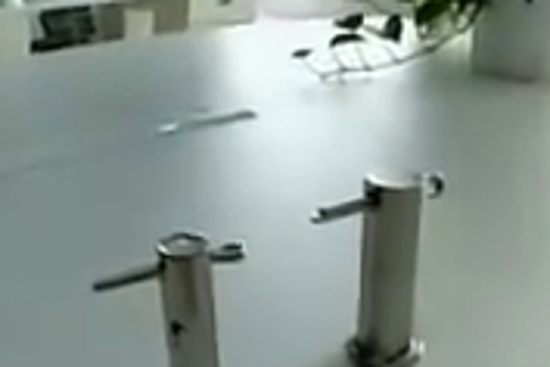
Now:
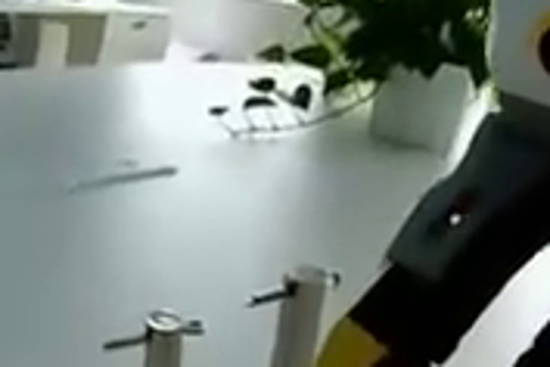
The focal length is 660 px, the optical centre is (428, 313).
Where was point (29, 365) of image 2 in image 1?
[56, 331]
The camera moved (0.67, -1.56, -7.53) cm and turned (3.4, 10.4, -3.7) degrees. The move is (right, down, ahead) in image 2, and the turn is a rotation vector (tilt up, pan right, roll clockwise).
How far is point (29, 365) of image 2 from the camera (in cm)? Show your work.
In image 1: (56, 331)
Lens distortion: too large to triangulate
Depth by eye ≈ 26.9 cm
